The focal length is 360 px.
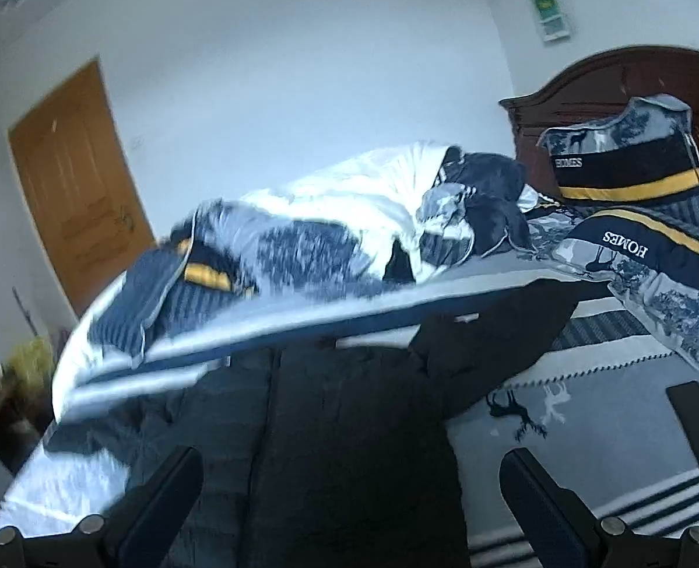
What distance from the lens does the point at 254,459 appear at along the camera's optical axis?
1.484ft

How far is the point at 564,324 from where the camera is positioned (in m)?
0.600

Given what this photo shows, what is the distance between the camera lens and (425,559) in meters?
0.279

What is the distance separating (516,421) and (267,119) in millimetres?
2000

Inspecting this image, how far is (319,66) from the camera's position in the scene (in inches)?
71.11

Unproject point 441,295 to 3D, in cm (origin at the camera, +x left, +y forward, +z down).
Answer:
(-21.5, 82.9, 2.4)

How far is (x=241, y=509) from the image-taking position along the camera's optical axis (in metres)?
0.369

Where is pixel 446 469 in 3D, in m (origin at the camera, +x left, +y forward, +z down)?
(-0.120, 0.381, 0.220)

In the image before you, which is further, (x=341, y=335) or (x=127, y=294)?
(x=127, y=294)

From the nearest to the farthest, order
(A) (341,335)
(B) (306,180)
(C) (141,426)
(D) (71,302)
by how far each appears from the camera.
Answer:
(C) (141,426)
(A) (341,335)
(B) (306,180)
(D) (71,302)

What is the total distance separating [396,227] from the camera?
99.6 cm

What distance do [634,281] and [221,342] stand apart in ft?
3.378

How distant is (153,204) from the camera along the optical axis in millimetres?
2028

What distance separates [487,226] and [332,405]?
682mm

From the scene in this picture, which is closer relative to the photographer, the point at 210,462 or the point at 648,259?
the point at 210,462

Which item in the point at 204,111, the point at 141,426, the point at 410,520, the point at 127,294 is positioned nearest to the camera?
the point at 410,520

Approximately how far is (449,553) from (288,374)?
418 millimetres

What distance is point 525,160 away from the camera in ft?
5.887

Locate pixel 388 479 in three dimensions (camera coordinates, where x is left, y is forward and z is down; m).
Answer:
(-0.048, 0.381, 0.231)

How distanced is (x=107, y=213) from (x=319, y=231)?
1846mm

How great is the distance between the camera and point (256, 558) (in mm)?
306

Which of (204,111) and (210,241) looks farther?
(204,111)
